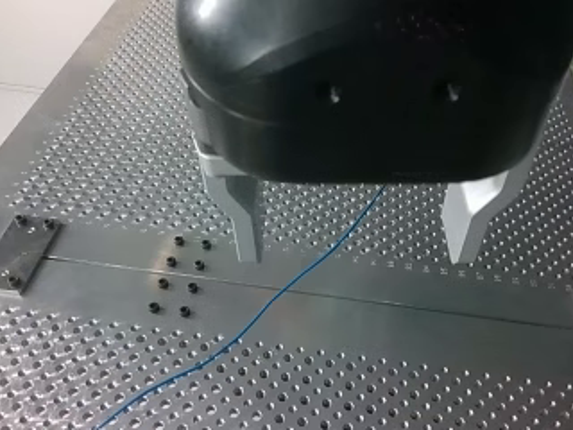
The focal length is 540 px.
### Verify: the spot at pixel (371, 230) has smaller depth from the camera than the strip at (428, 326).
no

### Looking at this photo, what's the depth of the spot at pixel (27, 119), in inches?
29.3 in

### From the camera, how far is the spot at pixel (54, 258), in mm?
582 mm

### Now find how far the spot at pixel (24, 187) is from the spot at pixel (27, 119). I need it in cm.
13.5 cm

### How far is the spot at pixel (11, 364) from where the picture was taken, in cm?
49.7 cm

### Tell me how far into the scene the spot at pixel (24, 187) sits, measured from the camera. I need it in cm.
65.5 cm

